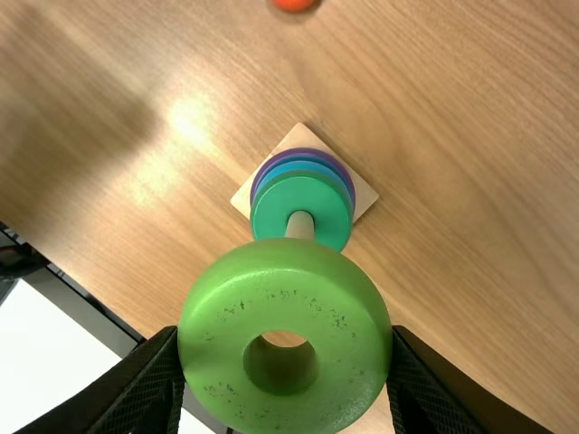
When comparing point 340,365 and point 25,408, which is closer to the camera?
point 340,365

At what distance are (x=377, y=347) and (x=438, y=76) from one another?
0.824 feet

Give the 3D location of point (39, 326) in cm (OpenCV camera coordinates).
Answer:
(-24.6, 10.9, 34.9)

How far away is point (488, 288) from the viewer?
0.30 m

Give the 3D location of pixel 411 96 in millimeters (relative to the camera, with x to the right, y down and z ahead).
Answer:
(98, -94, 269)

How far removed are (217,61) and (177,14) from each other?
0.05m

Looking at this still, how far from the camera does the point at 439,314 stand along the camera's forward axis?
1.009 feet

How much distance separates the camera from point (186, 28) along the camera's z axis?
270 mm

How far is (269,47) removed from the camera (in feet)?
0.88

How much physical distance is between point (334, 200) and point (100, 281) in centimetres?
24.4

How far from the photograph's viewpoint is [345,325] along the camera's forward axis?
75 millimetres

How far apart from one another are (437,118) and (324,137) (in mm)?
88

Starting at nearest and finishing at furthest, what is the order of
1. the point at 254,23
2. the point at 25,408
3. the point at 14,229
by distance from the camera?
the point at 254,23 < the point at 14,229 < the point at 25,408

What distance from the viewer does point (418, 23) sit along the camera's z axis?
25.7cm

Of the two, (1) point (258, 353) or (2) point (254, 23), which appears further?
(2) point (254, 23)

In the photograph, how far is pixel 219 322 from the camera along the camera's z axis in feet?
0.25

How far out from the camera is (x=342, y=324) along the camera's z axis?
75 mm
